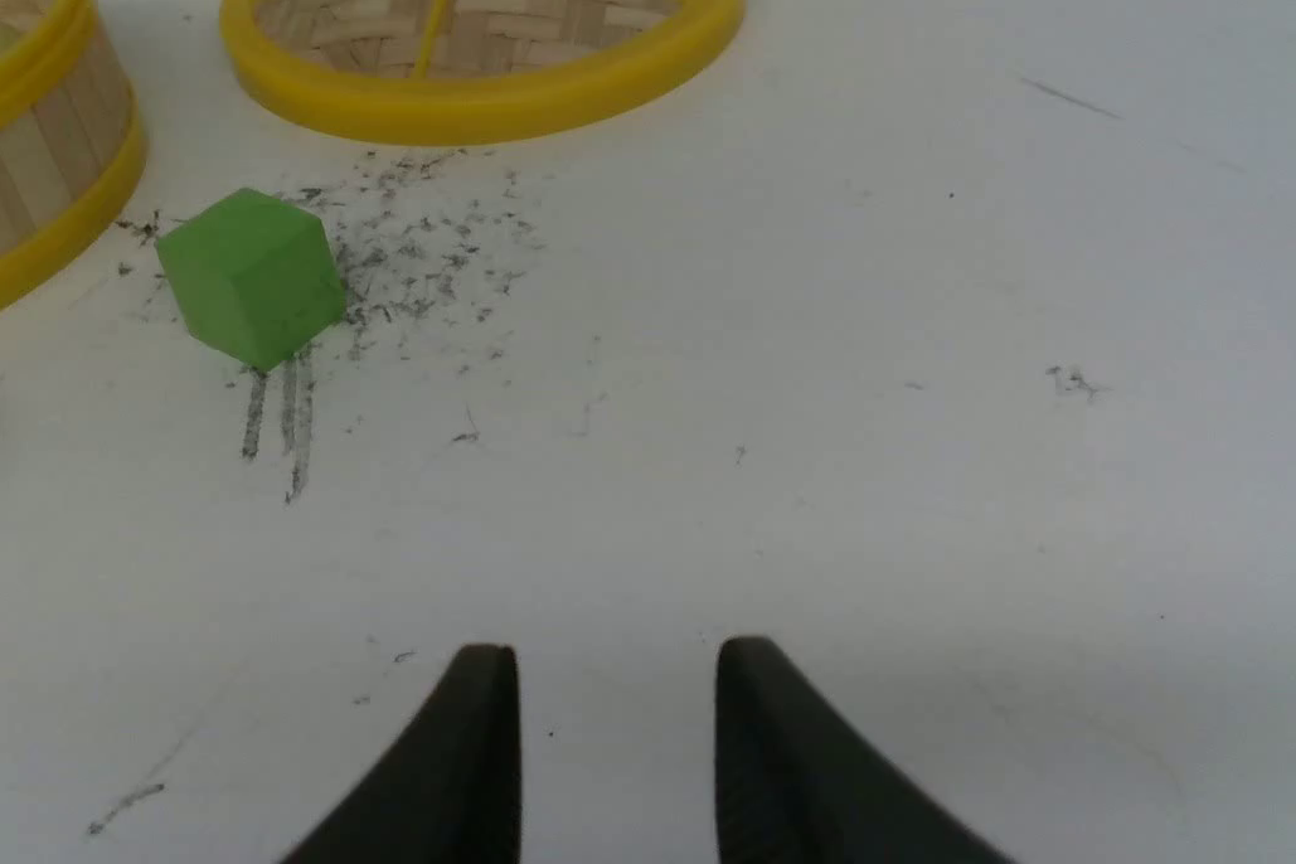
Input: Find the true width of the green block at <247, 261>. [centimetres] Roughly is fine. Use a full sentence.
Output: From the image, the width of the green block at <247, 261> is estimated at 5 cm.
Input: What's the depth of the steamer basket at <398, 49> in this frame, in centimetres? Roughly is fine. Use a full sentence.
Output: Looking through the camera, the steamer basket at <398, 49> is about 43 cm away.
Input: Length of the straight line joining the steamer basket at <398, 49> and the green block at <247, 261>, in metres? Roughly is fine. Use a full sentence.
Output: As the crow flies, the steamer basket at <398, 49> to the green block at <247, 261> is 0.15 m.
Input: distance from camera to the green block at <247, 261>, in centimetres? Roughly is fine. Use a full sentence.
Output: Along the camera's viewing axis, the green block at <247, 261> is 31 cm out.
